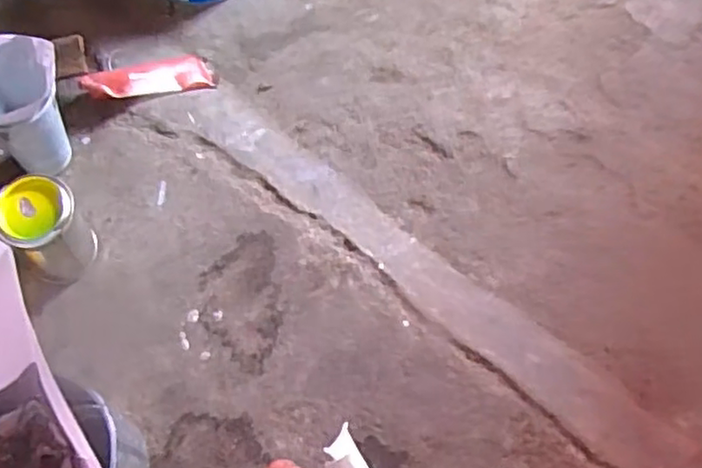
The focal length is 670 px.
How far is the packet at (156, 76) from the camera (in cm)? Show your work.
Edge pixels: (80, 87), (212, 70)
Actual size ≈ 16.2 cm
Apparent size = √((212 - 80)² + (87 - 70)²) = 133 px
Depth = focal length · actual size / apparent size = 670 · 16.2 / 133 = 81.6 cm
